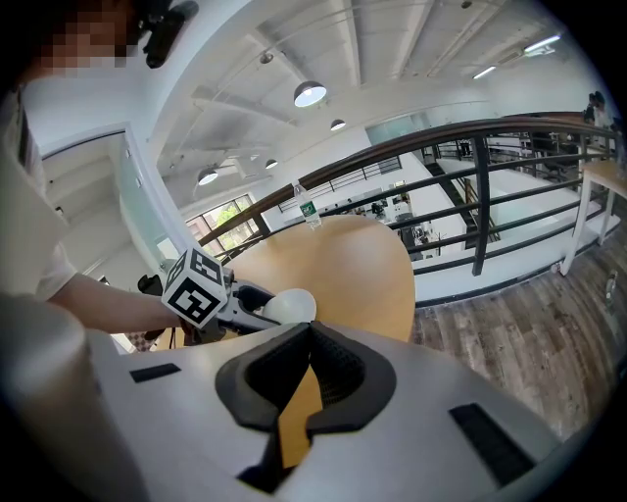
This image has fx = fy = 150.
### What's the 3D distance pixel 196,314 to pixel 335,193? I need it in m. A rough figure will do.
6.3

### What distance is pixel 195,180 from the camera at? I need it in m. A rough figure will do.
3.8

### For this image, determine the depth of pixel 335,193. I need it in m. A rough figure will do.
5.9

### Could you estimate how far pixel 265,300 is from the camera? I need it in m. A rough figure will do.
0.3

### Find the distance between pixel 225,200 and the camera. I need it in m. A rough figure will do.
4.8

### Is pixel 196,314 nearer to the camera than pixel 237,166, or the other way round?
pixel 196,314

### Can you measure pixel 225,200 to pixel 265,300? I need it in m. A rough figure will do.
5.7

